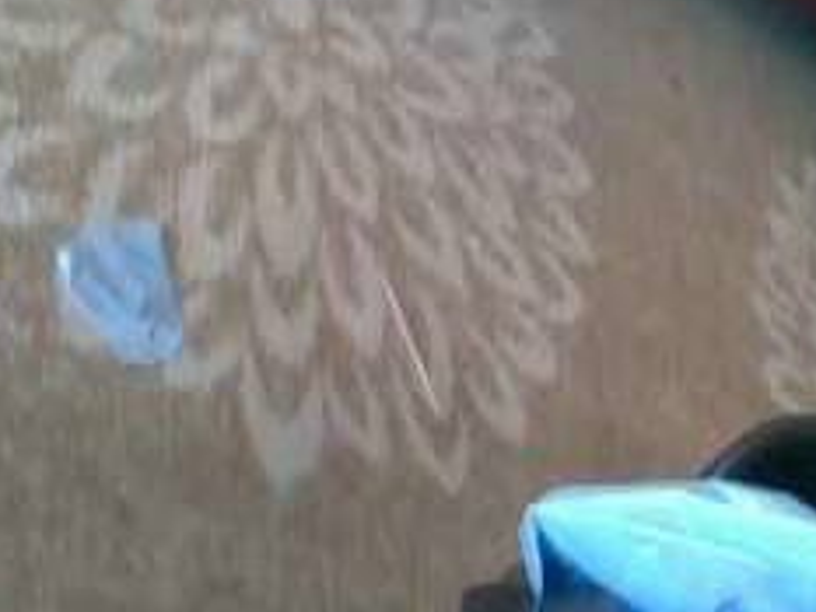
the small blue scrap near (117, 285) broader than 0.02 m yep
